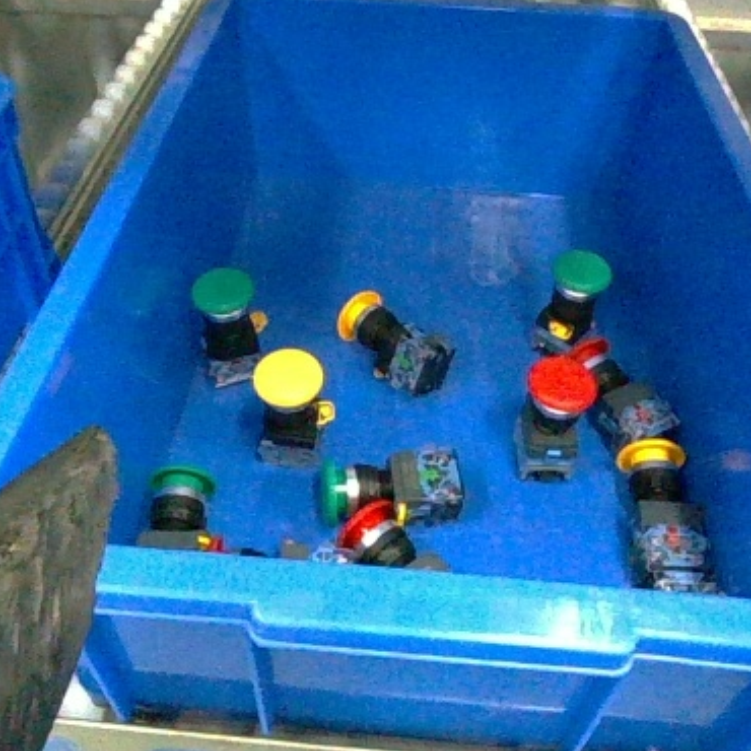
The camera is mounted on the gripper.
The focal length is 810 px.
Operator: Planning a pinch grasp on the yellow cap at (285,380): how wide is it? Reply in plain English.
Robot: Somewhere near 39 mm.
Operator: Need depth of the yellow cap at (285,380) from the camera. Reply in plain English.
Robot: 448 mm from the camera.
